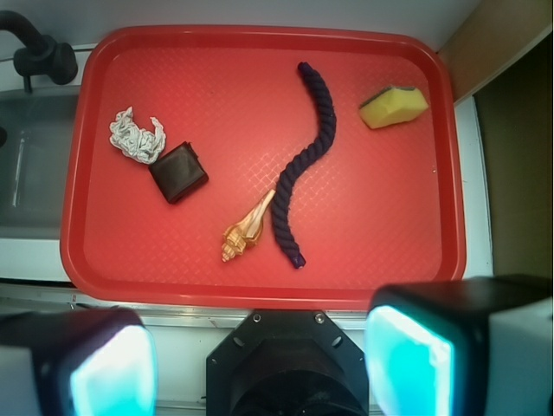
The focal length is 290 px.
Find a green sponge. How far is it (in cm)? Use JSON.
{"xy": [394, 106], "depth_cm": 28.6}
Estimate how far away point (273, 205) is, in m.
0.292
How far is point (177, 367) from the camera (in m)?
0.281
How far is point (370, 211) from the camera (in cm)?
30.2
